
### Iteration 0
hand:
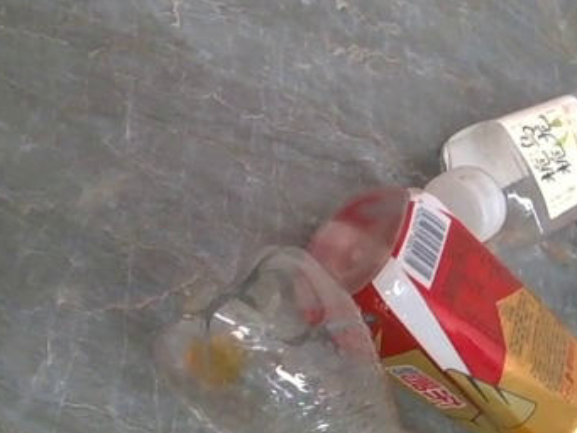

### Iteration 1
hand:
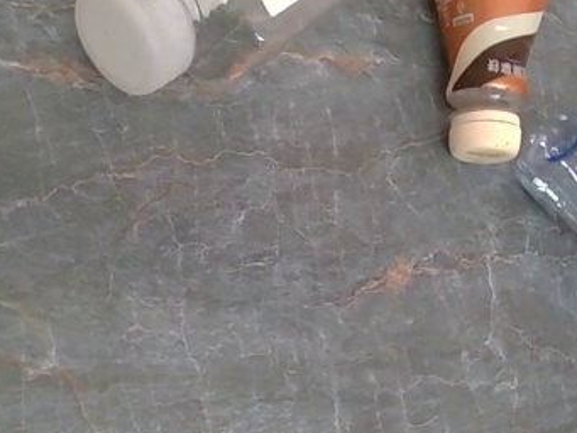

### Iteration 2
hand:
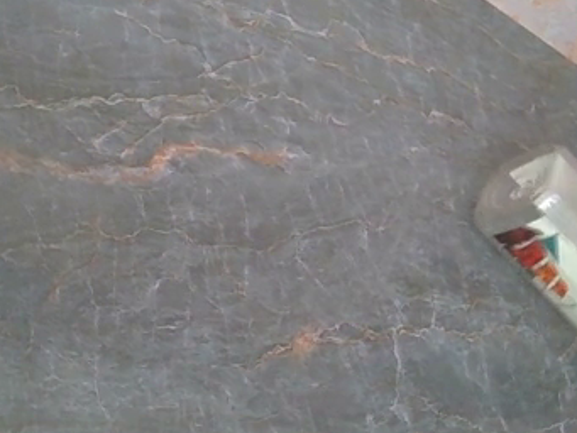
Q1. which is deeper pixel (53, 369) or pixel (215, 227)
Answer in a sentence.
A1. Looking at pixel (53, 369) and pixel (215, 227), the one further back is pixel (215, 227).

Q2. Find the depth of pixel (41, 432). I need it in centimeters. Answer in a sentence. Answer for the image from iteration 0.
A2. Looking through the camera, pixel (41, 432) is about 22.0cm away.

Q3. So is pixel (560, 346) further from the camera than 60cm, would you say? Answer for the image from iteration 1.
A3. Nope

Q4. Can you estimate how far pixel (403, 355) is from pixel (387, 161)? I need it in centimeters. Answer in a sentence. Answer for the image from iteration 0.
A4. distance from pixel (387, 161) to pixel (403, 355) is roughly 12.5cm

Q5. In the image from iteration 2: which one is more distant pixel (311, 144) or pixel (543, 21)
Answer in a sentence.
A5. Comparing pixel (543, 21) and pixel (311, 144), the more distant object is pixel (543, 21).

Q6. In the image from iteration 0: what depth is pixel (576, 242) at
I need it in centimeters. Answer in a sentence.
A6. In camera coordinates, pixel (576, 242) has a depth of 45.2cm.

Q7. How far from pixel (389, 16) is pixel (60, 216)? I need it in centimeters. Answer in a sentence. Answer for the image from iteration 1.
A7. In the real scene, pixel (60, 216) and pixel (389, 16) are separated by 19.9cm, point to point.

